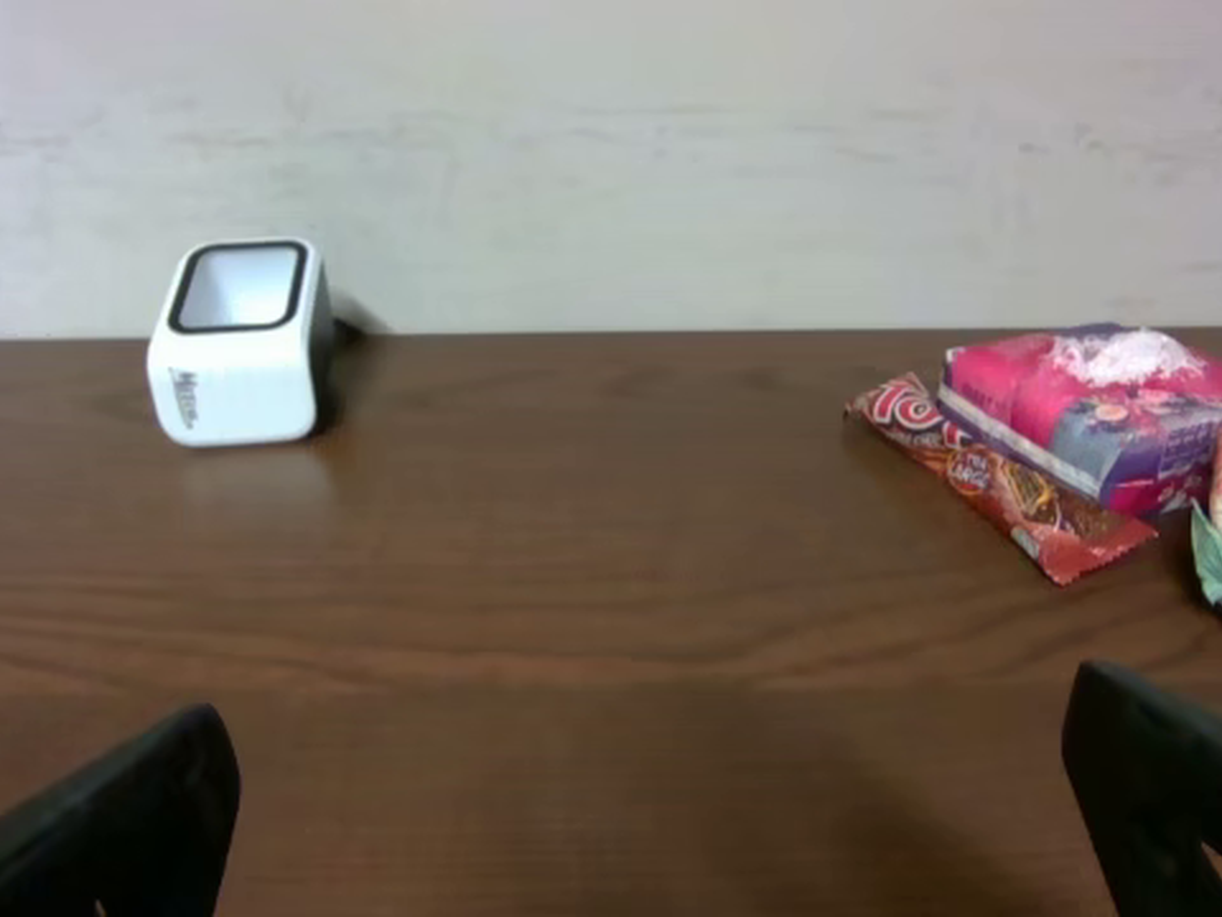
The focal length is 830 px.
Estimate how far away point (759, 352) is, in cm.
58.5
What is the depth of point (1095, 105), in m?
0.534
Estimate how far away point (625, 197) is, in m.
0.565
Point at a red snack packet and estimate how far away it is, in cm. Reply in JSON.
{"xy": [1075, 536], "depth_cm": 37.2}
